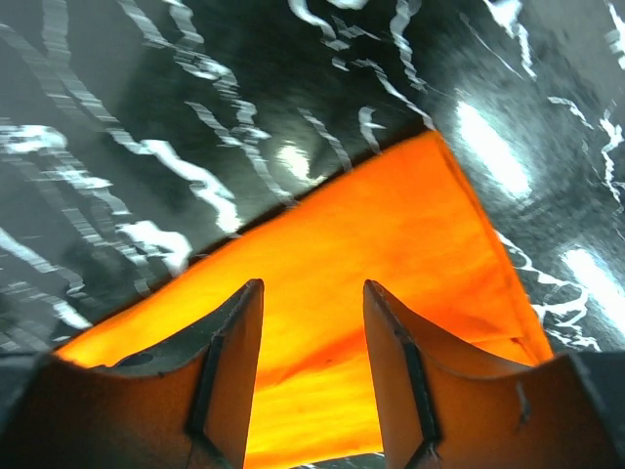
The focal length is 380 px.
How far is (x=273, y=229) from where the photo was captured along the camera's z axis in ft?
0.642

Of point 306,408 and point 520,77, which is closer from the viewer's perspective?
point 520,77

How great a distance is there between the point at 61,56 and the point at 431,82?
0.156 meters

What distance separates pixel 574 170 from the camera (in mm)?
150

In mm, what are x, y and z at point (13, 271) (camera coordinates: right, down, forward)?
(-210, 23, 262)

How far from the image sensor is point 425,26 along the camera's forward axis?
13.1 cm

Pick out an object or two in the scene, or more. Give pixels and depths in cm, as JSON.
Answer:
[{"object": "flat cloth", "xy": [391, 225], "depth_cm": 18.0}]

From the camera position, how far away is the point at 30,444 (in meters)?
0.034

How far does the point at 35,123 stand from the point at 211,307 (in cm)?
13.4

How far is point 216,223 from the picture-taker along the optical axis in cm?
20.2

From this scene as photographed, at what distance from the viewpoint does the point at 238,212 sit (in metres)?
0.195

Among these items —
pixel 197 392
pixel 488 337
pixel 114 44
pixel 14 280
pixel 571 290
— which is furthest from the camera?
pixel 14 280

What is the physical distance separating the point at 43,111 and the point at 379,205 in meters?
0.167

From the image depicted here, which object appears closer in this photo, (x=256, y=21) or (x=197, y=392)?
(x=197, y=392)

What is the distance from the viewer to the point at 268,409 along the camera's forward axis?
11.80 inches

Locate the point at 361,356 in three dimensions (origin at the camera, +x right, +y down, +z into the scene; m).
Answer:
(0.028, 0.073, 0.238)

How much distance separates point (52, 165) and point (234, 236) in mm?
104

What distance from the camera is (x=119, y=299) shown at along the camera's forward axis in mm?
258
